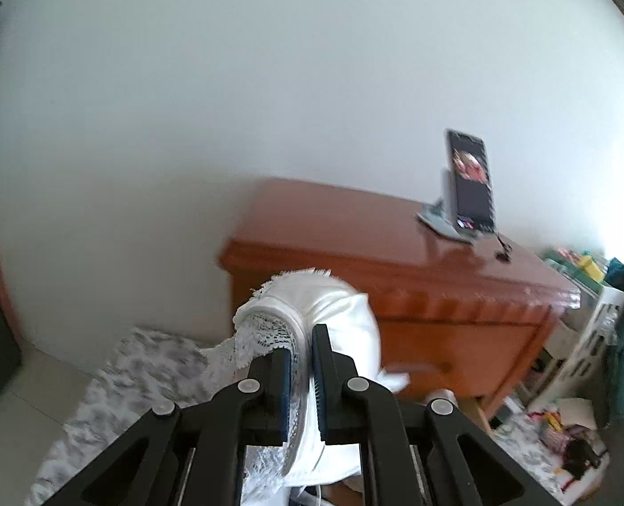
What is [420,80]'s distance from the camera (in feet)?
1.642

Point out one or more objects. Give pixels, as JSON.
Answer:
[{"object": "stand", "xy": [445, 223]}, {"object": "white lace-trimmed bra", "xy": [335, 313]}]

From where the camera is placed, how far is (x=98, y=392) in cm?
45.5

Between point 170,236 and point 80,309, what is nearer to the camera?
point 170,236

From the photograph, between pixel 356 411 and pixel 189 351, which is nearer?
pixel 356 411

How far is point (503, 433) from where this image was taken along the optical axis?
504 millimetres

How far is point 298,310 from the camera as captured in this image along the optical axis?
0.116 metres

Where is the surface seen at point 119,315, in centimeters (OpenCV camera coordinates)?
(-62.9, 20.2, 71.6)

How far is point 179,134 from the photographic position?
532 millimetres

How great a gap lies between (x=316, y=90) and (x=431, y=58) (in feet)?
0.969

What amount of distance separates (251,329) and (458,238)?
0.343 metres

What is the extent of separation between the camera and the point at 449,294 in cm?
25.3

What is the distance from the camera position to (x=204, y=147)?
54.9 centimetres

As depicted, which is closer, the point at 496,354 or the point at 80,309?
the point at 496,354

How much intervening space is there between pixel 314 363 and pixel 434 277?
7.37 inches

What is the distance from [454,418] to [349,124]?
0.583 m

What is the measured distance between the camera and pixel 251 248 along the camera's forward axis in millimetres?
223

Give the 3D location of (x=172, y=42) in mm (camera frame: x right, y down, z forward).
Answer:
(-316, -502, 436)
